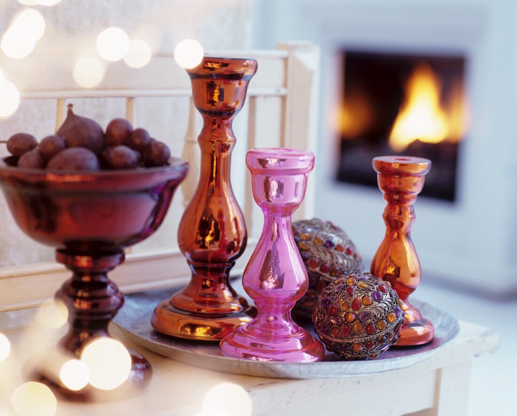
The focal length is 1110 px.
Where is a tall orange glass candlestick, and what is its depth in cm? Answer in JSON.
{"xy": [212, 214], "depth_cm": 108.8}
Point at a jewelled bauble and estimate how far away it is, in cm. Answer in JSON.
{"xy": [322, 258], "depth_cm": 112.3}
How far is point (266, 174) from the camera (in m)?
1.017
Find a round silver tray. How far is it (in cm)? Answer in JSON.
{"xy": [320, 369], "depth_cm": 100.9}
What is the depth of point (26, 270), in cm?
117.4
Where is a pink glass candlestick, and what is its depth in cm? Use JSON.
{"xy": [276, 263], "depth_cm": 104.1}
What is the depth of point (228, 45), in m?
1.503
